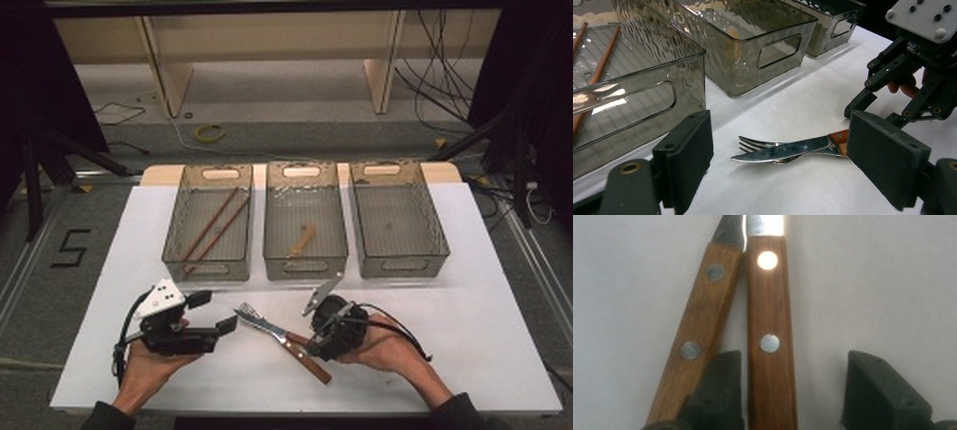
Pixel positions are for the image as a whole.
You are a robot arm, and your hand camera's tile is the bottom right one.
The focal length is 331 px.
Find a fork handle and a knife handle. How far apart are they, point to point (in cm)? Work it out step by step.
Fork handle: at (701, 324), depth ≈ 9.3 cm
Knife handle: at (772, 400), depth ≈ 8.3 cm
Offset across the image ≈ 2.8 cm
Depth offset = 9.3 − 8.3 = 1.0 cm
Straight-line distance = √(offset across the image² + depth offset²) = √(2.8² + 1.0²) = 3.0 cm
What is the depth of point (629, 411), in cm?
11.6
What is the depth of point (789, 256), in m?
0.121
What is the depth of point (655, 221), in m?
0.127
